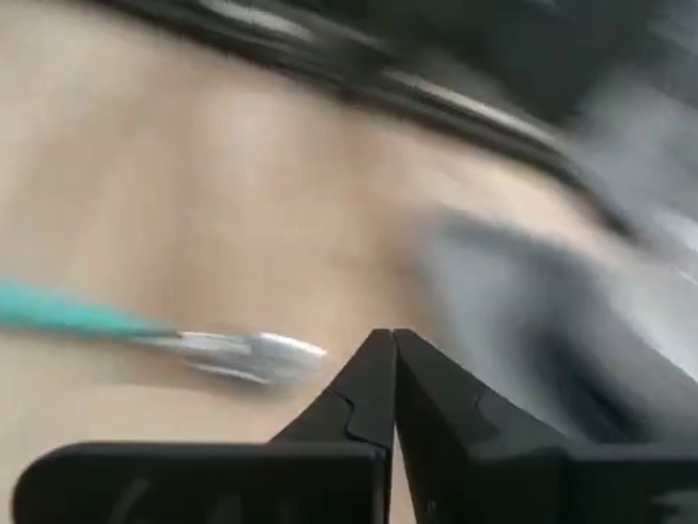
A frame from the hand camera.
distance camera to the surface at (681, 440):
29.4 centimeters
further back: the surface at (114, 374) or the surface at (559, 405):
The surface at (559, 405)
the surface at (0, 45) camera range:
34.9 centimeters
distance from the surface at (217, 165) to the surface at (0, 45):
18.3 centimeters
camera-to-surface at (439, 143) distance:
59.0 centimeters
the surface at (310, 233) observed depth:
35.1 centimeters
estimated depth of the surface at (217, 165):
36.1 centimeters
